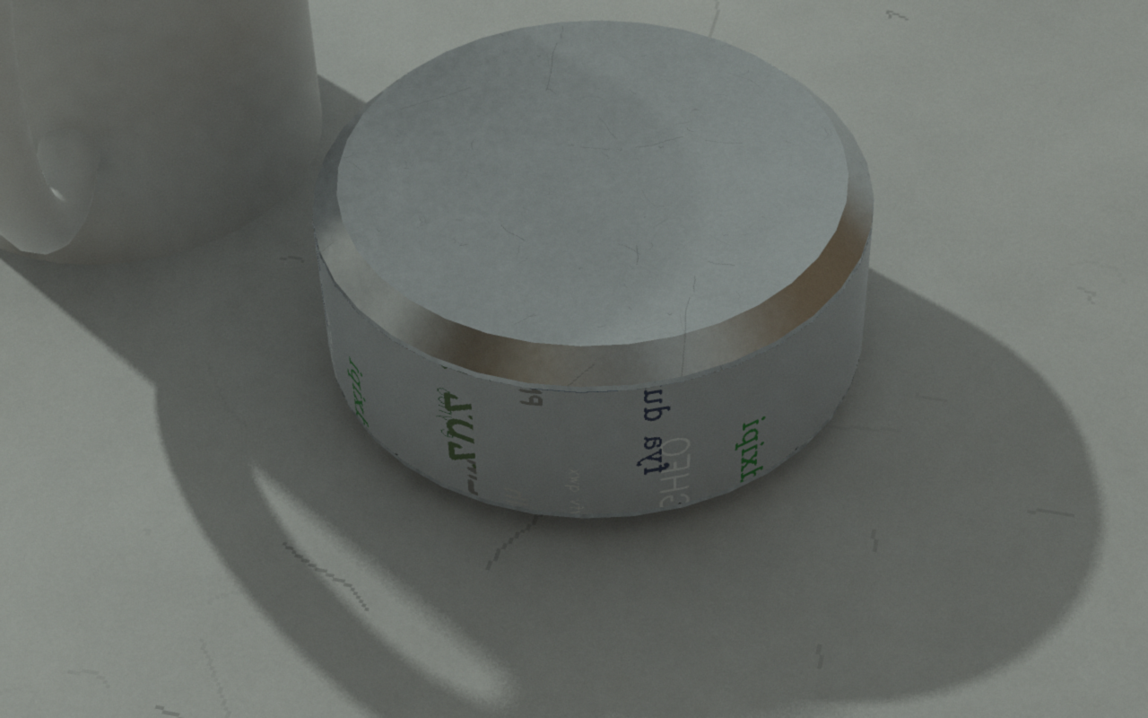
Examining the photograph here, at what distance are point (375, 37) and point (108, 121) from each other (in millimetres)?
78

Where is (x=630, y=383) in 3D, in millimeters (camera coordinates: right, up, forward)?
(8, -3, 318)

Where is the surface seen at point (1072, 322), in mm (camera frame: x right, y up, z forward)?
(80, 6, 370)

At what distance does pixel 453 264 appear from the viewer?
331 millimetres

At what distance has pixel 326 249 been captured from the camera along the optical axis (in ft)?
1.111

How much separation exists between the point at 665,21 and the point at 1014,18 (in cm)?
6.5

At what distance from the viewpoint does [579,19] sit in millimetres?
434

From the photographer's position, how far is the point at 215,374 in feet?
1.201

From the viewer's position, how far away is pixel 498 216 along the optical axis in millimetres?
338

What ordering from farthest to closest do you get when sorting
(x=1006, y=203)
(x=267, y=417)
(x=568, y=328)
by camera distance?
(x=1006, y=203)
(x=267, y=417)
(x=568, y=328)

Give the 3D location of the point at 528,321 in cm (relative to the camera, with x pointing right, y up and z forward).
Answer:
(-0.6, 0.5, 32.2)

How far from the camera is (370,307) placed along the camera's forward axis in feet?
1.080

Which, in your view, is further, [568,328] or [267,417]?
[267,417]

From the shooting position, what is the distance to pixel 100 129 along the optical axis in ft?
1.202

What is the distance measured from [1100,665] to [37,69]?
184 mm

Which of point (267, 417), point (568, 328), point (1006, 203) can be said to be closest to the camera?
point (568, 328)

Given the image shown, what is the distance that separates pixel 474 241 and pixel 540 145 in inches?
0.94

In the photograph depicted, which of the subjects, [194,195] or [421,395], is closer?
[421,395]

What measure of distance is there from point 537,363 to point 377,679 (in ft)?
0.163

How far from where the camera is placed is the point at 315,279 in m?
0.382

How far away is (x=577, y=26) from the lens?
0.372 m
